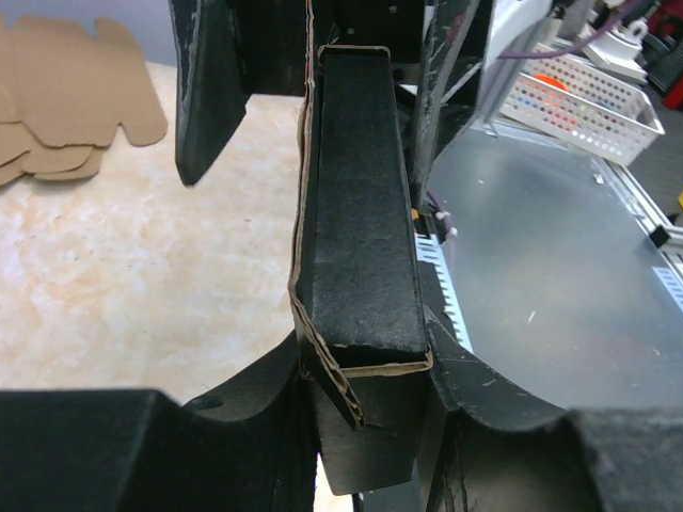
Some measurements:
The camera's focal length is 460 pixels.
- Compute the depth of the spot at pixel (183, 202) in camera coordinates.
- 47.5 centimeters
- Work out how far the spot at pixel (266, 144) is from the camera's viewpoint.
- 58.4 centimeters
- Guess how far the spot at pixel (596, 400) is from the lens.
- 43.6 centimeters
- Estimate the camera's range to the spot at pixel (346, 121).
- 13.7 centimeters
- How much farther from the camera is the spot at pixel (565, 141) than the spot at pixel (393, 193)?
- 73.6 centimeters
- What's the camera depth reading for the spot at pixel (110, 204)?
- 44.8 centimeters
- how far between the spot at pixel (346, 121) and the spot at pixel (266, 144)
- 46.7 centimeters
